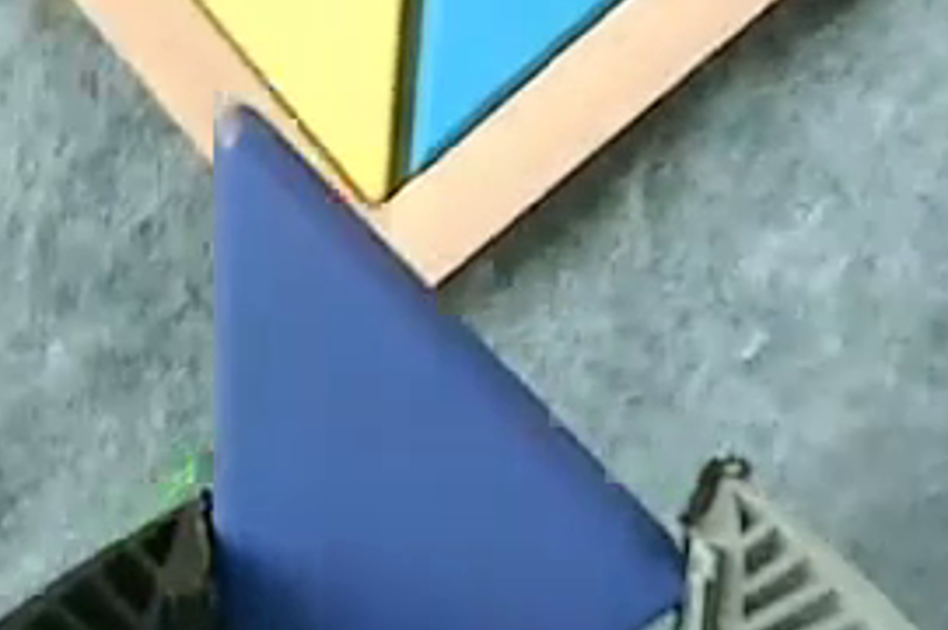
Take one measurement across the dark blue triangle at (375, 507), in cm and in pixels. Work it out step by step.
Physical span ≈ 3.2 cm
Opposite edges: (215, 509), (642, 505)
Span in pixels = sqrt((642 - 215)^2 + (509 - 505)^2) = 427 px
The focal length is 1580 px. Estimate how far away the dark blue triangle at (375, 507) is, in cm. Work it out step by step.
Distance from the camera = focal length * physical span / span in pixels = 1580 * 3.2 / 427 = 11.8 cm
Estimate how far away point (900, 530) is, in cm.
16.9
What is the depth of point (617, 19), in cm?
15.5
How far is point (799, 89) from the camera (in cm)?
16.1
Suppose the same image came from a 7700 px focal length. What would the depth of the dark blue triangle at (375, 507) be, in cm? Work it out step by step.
Distance from the camera = focal length * physical span / span in pixels = 7700 * 3.2 / 427 = 57.7 cm
